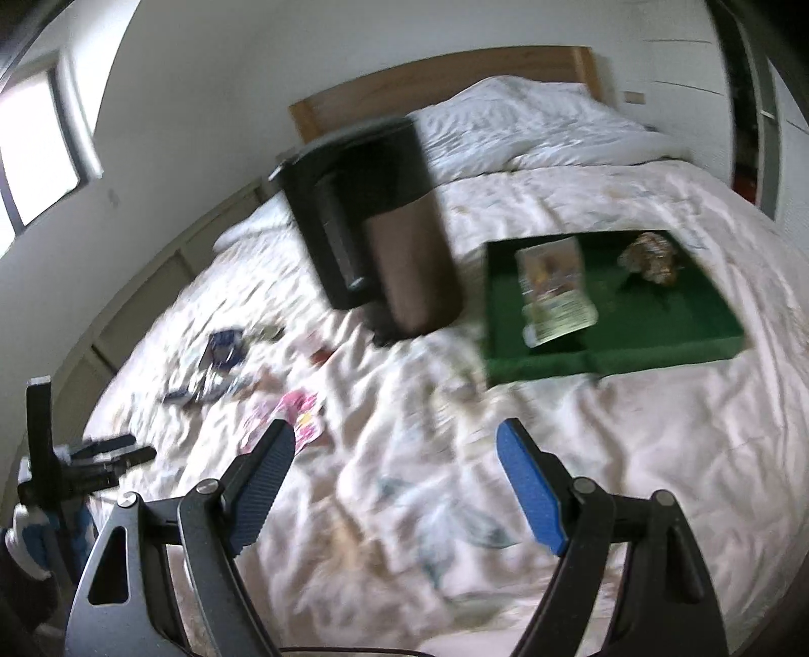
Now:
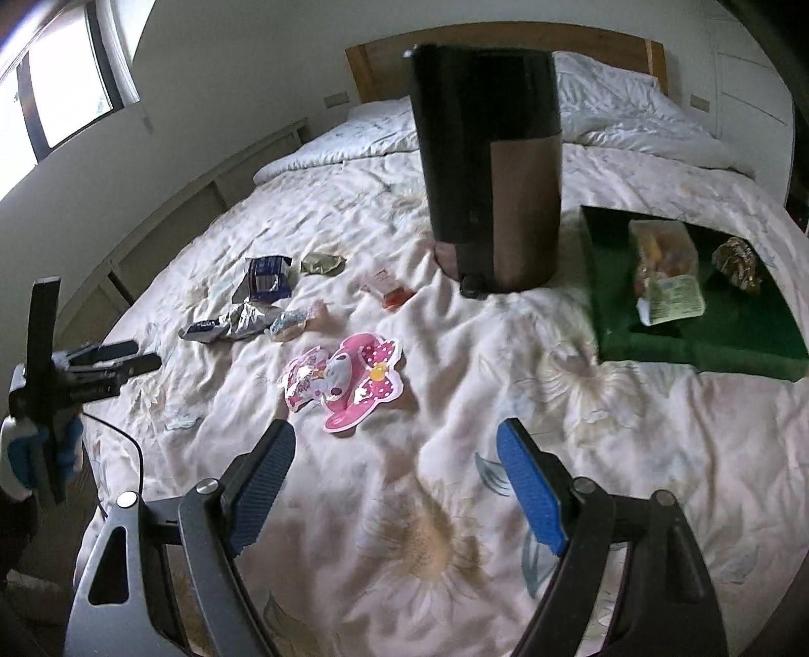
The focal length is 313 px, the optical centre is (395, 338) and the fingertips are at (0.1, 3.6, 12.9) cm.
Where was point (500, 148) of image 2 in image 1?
[375, 222]
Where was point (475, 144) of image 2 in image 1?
[354, 223]
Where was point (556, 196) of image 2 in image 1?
[444, 246]
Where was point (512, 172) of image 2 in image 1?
[391, 238]
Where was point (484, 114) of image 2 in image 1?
[356, 198]
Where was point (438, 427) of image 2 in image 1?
[351, 457]
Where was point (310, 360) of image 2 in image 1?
[258, 414]
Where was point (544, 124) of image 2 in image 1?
[416, 186]
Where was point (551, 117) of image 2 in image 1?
[423, 178]
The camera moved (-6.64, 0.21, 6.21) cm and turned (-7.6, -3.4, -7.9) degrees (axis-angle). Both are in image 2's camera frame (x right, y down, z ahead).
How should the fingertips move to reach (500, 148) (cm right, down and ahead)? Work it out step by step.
Match in image 1: (375, 222)
Lens distortion: too large to triangulate
Estimated depth: about 19.4 cm
Right of the camera: about 7.9 cm
Down from the camera: about -14.3 cm
From the fingertips = (right, down, depth) - fingertips = (7.9, -14.3, 19.4) - (0.1, 3.6, 12.9) = (7.8, -17.9, 6.5) cm
Between the fingers? no
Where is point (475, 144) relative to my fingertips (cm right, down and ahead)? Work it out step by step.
Match in image 1: (354, 223)
Lens distortion: too large to triangulate
Estimated depth: about 19.6 cm
Right of the camera: about 6.0 cm
Down from the camera: about -14.6 cm
From the fingertips = (right, down, depth) - fingertips = (6.0, -14.6, 19.6) - (0.1, 3.6, 12.9) = (5.9, -18.2, 6.7) cm
Between the fingers? no
